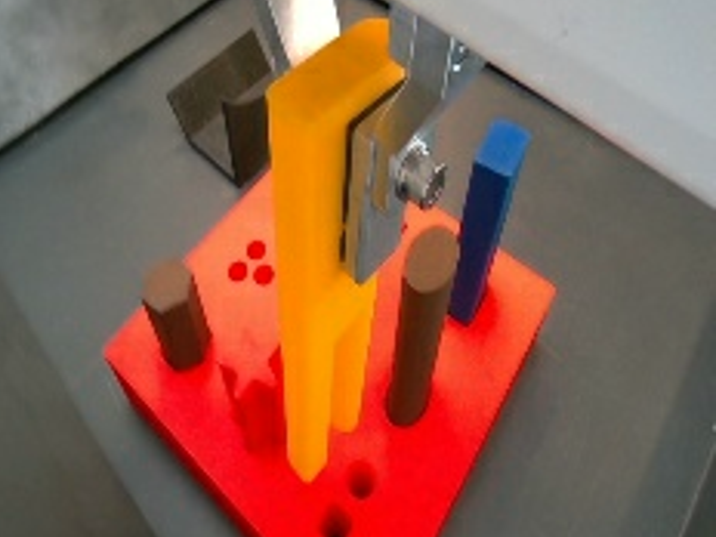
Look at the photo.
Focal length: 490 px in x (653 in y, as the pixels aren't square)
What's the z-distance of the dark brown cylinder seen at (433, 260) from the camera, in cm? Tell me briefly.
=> About 22.7 centimeters.
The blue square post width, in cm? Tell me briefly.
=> About 2.0 centimeters across.
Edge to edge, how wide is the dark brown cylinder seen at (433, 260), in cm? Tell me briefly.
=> About 2.0 centimeters across.
